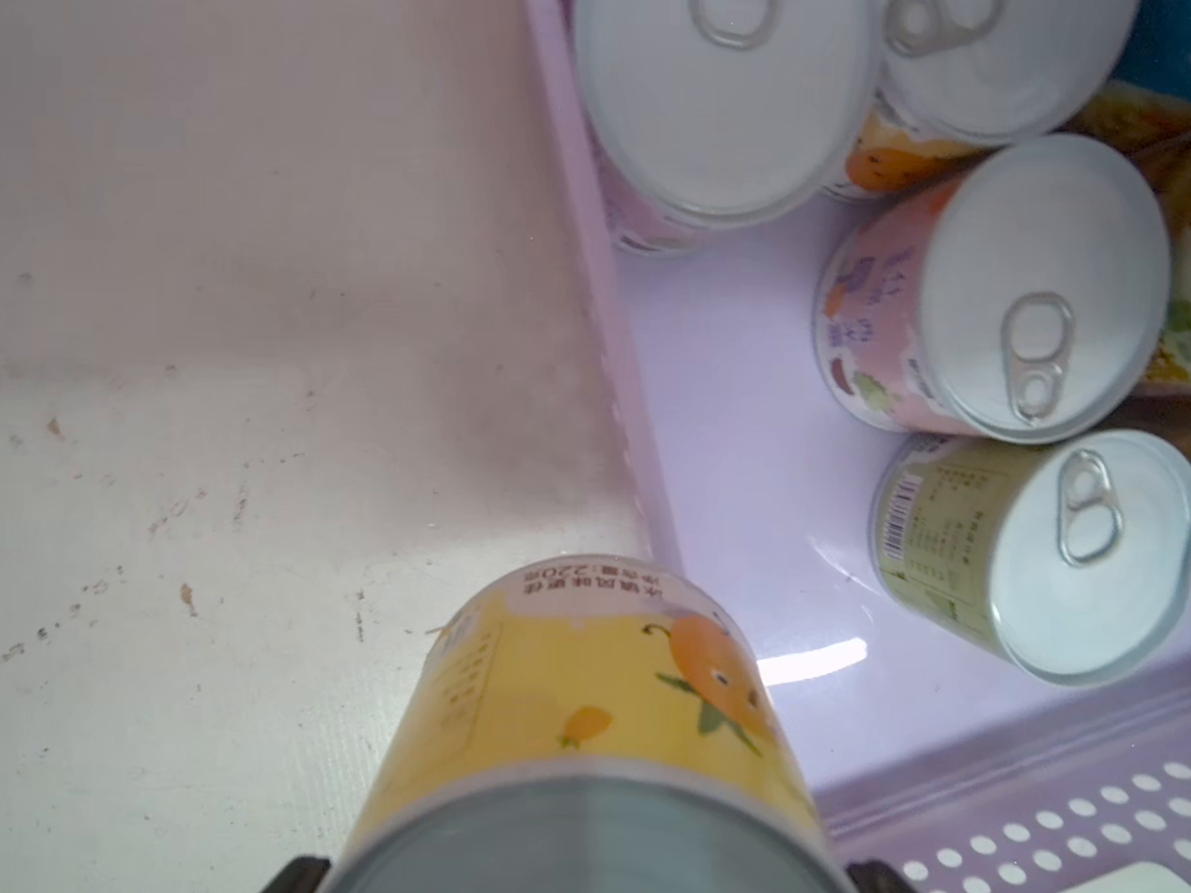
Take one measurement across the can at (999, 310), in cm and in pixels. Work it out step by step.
Physical span ~ 7.6 cm
Opposite edges: (938, 185), (1061, 437)
Span in the image = sqrt((1061 - 938)**2 + (437 - 185)**2) = 280 px
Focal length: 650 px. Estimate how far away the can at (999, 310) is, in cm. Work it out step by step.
Depth = focal length * physical span / span in the image = 650 * 7.6 / 280 = 17.6 cm
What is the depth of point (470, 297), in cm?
21.5
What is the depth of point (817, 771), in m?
0.268
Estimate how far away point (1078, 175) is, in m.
0.173
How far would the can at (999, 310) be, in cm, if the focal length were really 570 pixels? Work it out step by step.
Depth = focal length * physical span / span in the image = 570 * 7.6 / 280 = 15.5 cm
